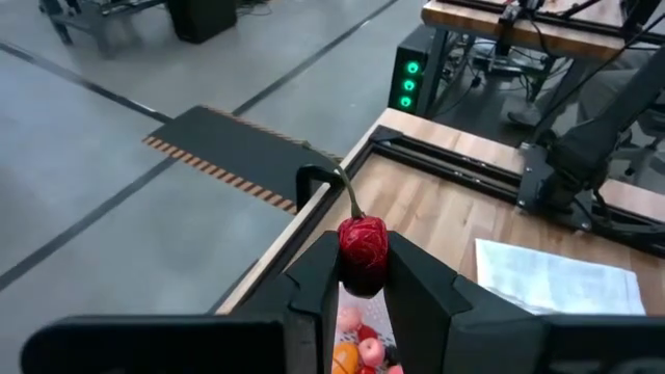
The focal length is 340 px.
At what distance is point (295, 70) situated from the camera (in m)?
2.887

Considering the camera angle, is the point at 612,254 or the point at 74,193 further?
the point at 74,193

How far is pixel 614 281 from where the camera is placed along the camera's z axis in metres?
0.519

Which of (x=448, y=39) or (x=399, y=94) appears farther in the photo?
(x=399, y=94)

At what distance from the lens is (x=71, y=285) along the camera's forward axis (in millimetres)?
1456

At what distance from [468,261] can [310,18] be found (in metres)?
3.816

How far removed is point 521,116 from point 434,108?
0.571 metres

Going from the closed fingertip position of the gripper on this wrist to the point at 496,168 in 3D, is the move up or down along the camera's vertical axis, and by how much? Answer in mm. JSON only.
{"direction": "up", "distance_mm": 63}

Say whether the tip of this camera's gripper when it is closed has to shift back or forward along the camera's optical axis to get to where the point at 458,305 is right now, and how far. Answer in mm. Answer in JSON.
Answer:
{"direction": "back", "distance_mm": 49}

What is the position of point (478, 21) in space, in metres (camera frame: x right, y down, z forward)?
(0.607, -0.713, 1.409)

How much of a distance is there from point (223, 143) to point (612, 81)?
2113 millimetres

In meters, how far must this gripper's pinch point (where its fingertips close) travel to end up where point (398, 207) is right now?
0.537

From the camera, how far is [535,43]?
1340 mm

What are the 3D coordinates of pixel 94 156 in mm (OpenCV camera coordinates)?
(-1485, -208, 2057)

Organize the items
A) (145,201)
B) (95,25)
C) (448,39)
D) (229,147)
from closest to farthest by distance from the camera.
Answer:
(448,39) < (145,201) < (229,147) < (95,25)

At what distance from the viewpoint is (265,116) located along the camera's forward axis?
7.813ft

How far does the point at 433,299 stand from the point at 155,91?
298.8cm

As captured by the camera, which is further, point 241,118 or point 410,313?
point 241,118

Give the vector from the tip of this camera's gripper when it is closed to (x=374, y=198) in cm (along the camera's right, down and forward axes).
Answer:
(6.6, -0.2, 53.9)

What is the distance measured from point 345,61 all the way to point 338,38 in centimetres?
51.7

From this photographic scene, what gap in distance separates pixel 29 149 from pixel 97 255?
3.608ft

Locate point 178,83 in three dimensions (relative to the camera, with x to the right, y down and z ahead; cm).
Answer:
(-125.4, -85.2, 268.0)

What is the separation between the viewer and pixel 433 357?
0.210ft

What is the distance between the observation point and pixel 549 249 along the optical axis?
57.7 centimetres

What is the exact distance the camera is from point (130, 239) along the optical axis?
5.356 feet

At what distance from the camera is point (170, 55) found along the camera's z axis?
3.023 metres

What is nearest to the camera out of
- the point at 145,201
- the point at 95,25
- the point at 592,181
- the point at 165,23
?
the point at 592,181
